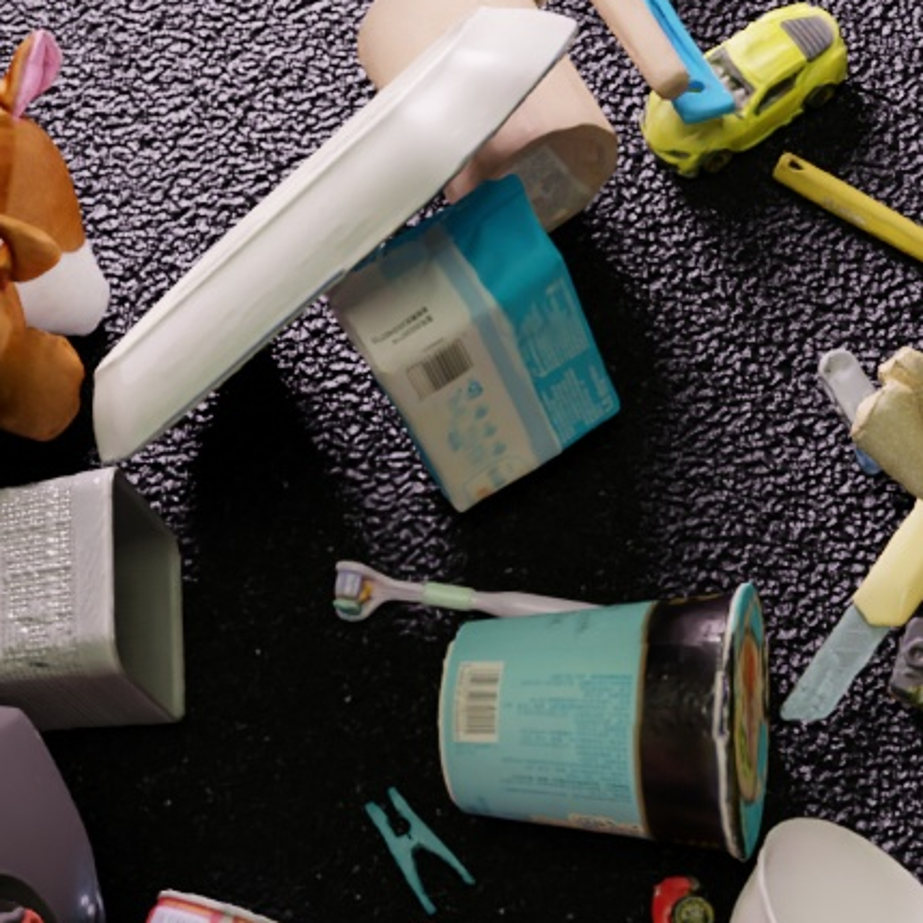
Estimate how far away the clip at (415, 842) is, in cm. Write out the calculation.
Edges: (366, 803), (437, 910)
Actual span ~ 5.3 cm
Span in the image = sqrt((437 - 366)**2 + (910 - 803)**2) = 128 px
Focal length ~ 1970 px
Depth = focal length * actual span / span in the image = 1970 * 5.3 / 128 = 81.6 cm
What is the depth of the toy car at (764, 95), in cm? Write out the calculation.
Edges: (650, 149), (838, 24)
Actual span ~ 10.5 cm
Span in the image = sqrt((838 - 650)**2 + (149 - 24)**2) = 226 px
Depth = focal length * actual span / span in the image = 1970 * 10.5 / 226 = 91.5 cm
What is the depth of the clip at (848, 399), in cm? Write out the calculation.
Edges: (825, 352), (881, 474)
Actual span ~ 5.9 cm
Span in the image = sqrt((881 - 825)**2 + (474 - 352)**2) = 134 px
Depth = focal length * actual span / span in the image = 1970 * 5.9 / 134 = 86.7 cm
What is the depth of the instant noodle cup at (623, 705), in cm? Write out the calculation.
Edges: (438, 722), (769, 722)
Actual span ~ 13.4 cm
Span in the image = 769 - 438 = 331 px
Depth = focal length * actual span / span in the image = 1970 * 13.4 / 331 = 79.8 cm
